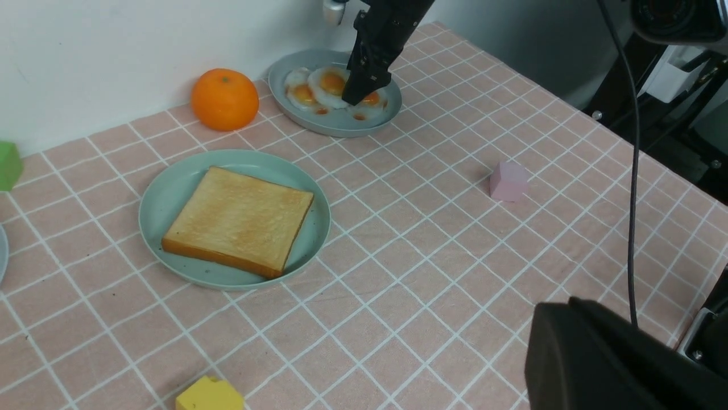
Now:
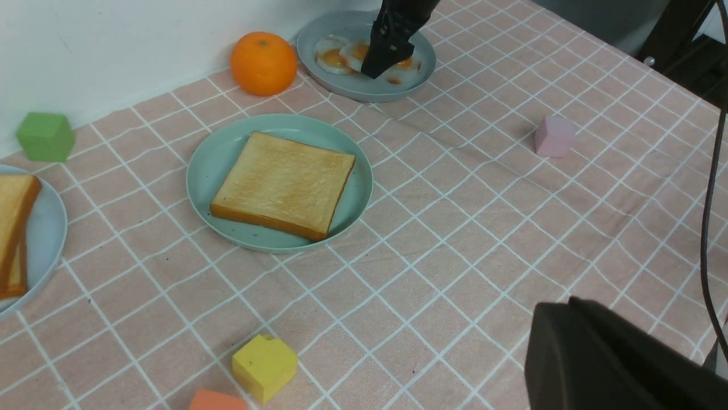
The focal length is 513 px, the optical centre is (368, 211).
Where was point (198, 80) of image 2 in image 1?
[158, 112]
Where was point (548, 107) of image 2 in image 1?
[503, 153]
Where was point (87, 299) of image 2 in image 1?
[24, 336]
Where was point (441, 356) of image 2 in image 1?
[393, 398]
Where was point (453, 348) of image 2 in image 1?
[404, 389]
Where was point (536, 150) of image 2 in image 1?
[490, 194]
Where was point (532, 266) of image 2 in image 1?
[483, 307]
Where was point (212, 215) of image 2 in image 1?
[163, 250]
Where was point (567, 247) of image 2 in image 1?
[516, 291]
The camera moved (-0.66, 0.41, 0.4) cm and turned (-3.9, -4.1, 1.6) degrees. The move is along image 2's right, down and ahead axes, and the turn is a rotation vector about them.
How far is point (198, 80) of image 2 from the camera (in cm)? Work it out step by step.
In image 1: (158, 112)
Lens distortion: small
Corrected for the turn = (158, 112) rotated by (3.9, 4.1, -1.6) degrees = (194, 84)
Parallax in x = 194 − 198 = -4 px, too small to triangulate
Depth ≈ 65.8 cm
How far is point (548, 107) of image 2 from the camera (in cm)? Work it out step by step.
In image 1: (503, 153)
Lens distortion: small
Corrected for the turn = (503, 153) rotated by (3.9, 4.1, -1.6) degrees = (542, 111)
Parallax in x = 542 − 548 = -6 px, too small to triangulate
Depth ≈ 73.8 cm
